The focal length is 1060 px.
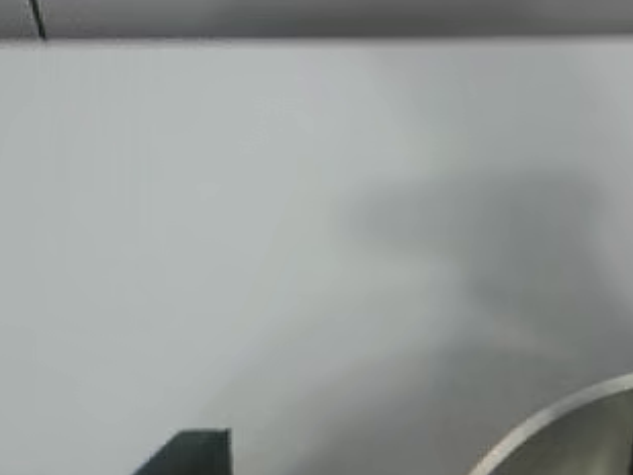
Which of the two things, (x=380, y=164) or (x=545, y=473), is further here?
(x=380, y=164)

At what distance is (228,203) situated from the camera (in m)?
0.451

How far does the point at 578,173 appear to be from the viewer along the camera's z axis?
0.465 m

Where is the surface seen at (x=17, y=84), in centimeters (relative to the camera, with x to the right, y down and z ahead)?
(-12.6, -6.5, 47.3)

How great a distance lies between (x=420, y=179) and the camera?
460 mm

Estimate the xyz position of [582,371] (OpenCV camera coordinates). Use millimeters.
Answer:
(108, 55, 421)

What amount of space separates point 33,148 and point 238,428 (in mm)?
149

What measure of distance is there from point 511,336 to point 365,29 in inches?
10.26

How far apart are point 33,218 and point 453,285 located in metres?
0.172

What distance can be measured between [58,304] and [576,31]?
36.4 cm

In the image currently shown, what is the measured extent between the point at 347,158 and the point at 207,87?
0.070 meters

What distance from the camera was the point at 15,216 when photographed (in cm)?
44.4

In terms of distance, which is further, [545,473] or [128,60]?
[128,60]

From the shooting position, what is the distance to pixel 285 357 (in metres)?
0.421

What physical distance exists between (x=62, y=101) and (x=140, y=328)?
0.111 meters

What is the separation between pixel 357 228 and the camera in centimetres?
44.8

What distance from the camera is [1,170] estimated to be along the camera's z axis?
1.487 ft

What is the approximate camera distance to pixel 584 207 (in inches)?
17.99

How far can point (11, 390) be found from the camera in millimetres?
412

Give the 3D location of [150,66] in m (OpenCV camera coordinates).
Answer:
(-0.072, -0.075, 0.479)
